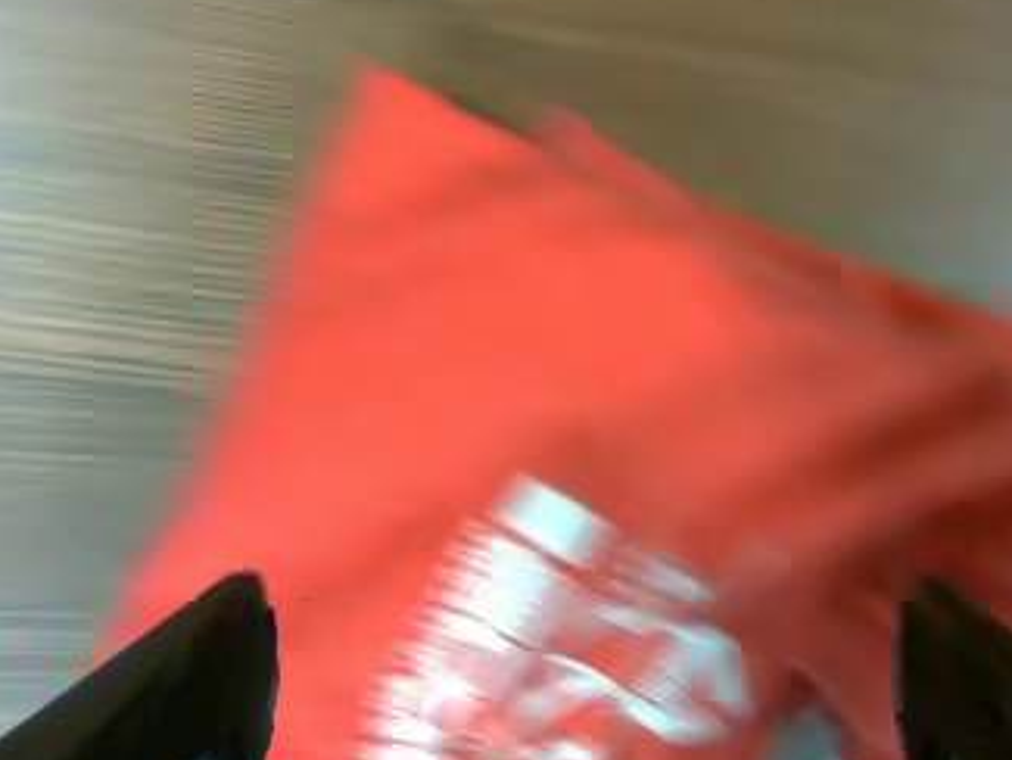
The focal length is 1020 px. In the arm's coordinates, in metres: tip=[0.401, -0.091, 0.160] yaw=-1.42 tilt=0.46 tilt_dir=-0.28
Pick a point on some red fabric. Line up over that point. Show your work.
Red fabric: at (562, 353)
Where the gripper would land: (457, 369)
Error right in the picture: about 0.028 m
Error up in the picture: about 0.004 m
Picture right, in the arm's axes = (cos(yaw), sin(yaw)) = (cos(-1.42), sin(-1.42)) = (0.150, -0.989)
Picture up, in the arm's axes = (-sin(yaw), cos(yaw)) = (0.989, 0.150)
Move = error right * picture right + error up * picture up = 0.028 * (0.150, -0.989) + 0.004 * (0.989, 0.150) = (0.008, -0.027) m
Target = tip + move = (0.401, -0.091) + (0.008, -0.027) = (0.409, -0.118) m
Length of the move = sqrt(0.008^2 + (-0.027)^2) = 0.028 m
Lined up to begin with (within 0.02 m)? 0.028 >= 0.02, so no
